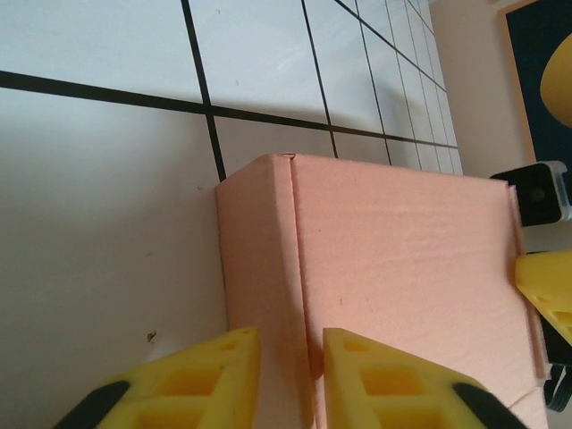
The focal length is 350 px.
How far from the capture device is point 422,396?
60 millimetres

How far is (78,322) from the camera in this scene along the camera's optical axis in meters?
0.08

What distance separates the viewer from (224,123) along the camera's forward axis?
137 millimetres

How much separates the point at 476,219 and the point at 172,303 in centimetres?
12.6

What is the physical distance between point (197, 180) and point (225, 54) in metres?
0.06

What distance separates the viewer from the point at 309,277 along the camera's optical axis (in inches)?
3.58

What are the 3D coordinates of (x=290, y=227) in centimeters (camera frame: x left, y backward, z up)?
(-0.2, -9.0, -0.3)

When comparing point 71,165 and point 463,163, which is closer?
point 71,165

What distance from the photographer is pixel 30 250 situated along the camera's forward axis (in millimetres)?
78

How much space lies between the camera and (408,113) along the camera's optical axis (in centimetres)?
37.4

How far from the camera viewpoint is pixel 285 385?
89 millimetres

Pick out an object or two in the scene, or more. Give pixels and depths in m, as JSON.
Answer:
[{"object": "box", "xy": [401, 250], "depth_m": 0.115}]

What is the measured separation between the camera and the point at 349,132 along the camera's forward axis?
236 millimetres

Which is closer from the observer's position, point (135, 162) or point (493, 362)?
point (135, 162)

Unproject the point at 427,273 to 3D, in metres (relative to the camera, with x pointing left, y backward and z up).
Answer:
(-0.050, -0.122, -0.020)

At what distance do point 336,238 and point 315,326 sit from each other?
0.02 meters

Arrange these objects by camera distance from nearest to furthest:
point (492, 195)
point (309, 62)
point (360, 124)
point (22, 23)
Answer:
1. point (22, 23)
2. point (492, 195)
3. point (309, 62)
4. point (360, 124)

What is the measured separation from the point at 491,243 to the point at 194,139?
0.13 meters
